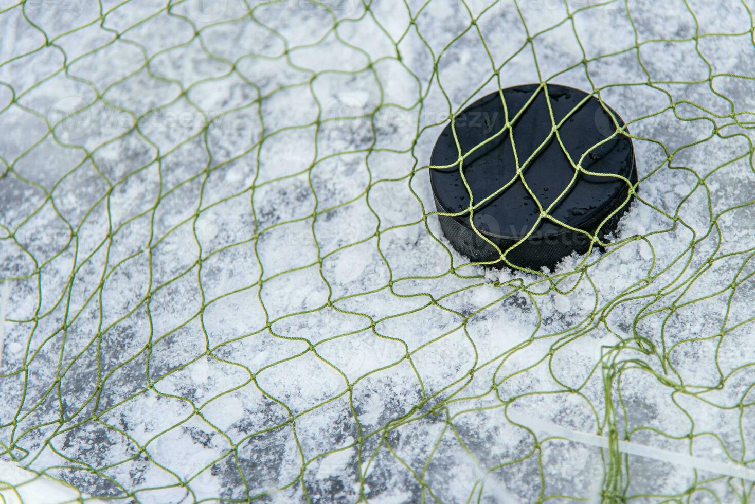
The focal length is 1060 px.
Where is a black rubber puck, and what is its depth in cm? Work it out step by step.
Pixel: (538, 173)
Opposite edges: (437, 208), (630, 143)
Apparent span = √((630 - 437)² + (208 - 143)²) = 204 px
Real span ≈ 7.6 cm
Distance from the camera = focal length × real span / apparent span = 1060 × 7.6 / 204 = 39.5 cm
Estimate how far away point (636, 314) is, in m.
0.396
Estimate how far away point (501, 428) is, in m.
0.387
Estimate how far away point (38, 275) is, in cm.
44.3
